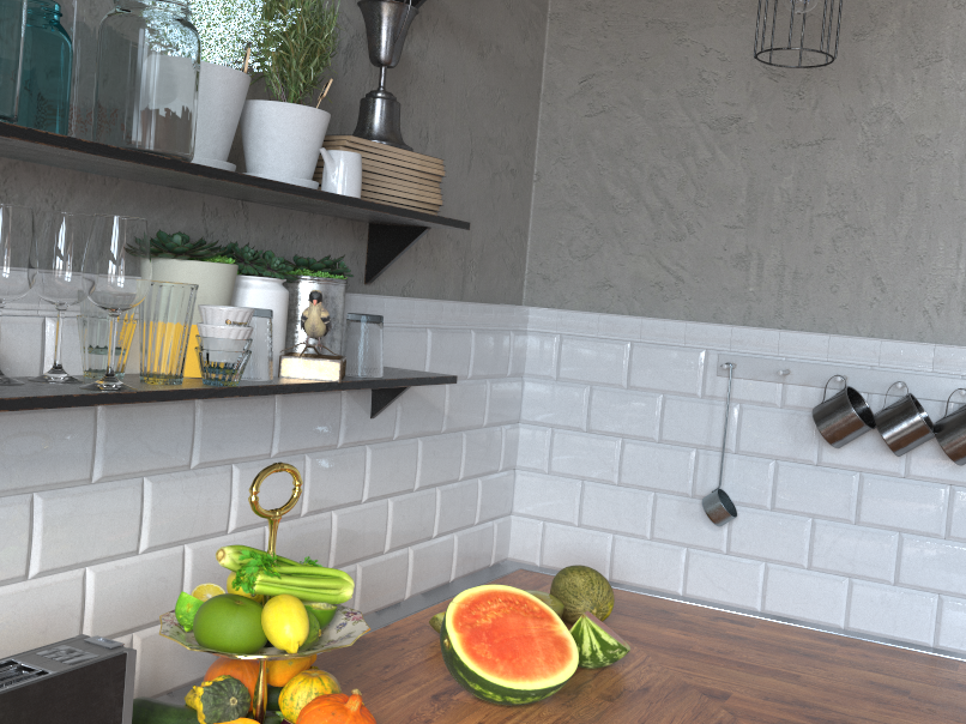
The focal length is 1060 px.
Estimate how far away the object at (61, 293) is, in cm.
136.5
